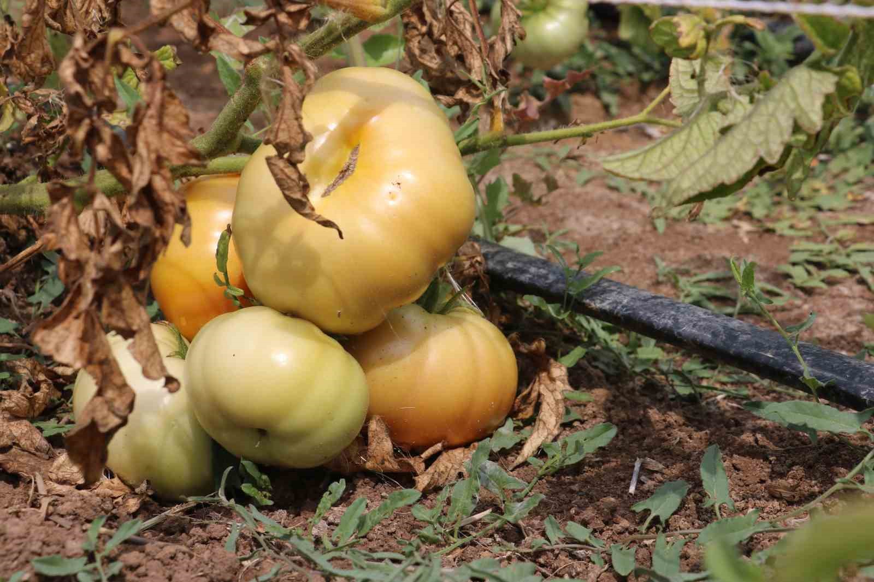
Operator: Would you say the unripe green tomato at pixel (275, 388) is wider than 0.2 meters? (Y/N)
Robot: N
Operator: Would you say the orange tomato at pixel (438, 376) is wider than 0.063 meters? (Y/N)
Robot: Y
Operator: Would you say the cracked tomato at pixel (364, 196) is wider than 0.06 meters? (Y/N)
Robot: Y
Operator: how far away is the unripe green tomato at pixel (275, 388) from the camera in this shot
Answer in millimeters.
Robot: Roughly 524 millimeters from the viewpoint.
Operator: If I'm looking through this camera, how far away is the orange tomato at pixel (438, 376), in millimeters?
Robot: That's 590 millimeters.
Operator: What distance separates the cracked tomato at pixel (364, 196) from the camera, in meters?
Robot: Depth: 0.538 meters.
